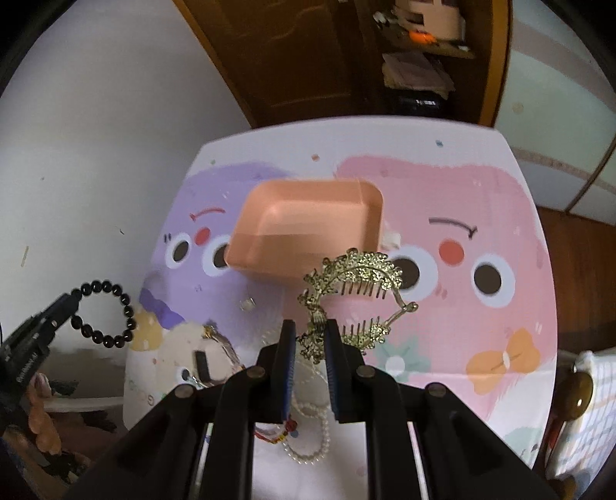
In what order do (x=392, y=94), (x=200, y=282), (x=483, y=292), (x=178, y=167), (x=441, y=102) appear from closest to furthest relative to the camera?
(x=483, y=292), (x=200, y=282), (x=441, y=102), (x=392, y=94), (x=178, y=167)

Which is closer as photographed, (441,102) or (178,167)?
(441,102)

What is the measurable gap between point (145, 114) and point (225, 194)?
0.796m

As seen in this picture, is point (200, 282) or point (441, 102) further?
point (441, 102)

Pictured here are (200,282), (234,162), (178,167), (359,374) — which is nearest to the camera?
(359,374)

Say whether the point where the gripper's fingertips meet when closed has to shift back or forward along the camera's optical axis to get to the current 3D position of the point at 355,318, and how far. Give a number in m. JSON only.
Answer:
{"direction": "forward", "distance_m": 0.122}

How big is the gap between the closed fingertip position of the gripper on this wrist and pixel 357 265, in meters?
0.049

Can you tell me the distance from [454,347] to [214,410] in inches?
9.49

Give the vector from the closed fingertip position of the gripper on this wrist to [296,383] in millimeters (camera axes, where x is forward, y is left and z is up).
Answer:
(110, 14, -96)

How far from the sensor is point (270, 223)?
1.076 feet

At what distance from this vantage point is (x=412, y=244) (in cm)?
26.4

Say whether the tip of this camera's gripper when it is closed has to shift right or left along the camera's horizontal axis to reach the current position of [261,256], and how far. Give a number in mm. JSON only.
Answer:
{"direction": "left", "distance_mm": 64}

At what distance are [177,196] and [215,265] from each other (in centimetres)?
22.8

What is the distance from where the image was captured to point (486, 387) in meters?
0.177

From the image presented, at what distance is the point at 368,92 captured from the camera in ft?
3.567

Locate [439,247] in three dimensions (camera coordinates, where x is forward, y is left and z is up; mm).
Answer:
(253, -158, 21)

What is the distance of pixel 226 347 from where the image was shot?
27.7cm

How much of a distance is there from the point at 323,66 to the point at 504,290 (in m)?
1.385

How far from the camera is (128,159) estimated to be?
64.6 centimetres

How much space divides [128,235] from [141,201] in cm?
15.1

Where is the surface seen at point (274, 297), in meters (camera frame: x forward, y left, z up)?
(0.286, 0.042, -0.040)

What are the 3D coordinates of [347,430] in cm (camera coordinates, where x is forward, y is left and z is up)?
(20.4, -4.1, -17.7)

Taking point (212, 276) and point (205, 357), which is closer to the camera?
point (205, 357)

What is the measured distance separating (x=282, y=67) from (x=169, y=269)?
51.74 inches

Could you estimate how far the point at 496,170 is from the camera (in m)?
0.265

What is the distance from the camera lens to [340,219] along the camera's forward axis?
0.984ft

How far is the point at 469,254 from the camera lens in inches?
9.43
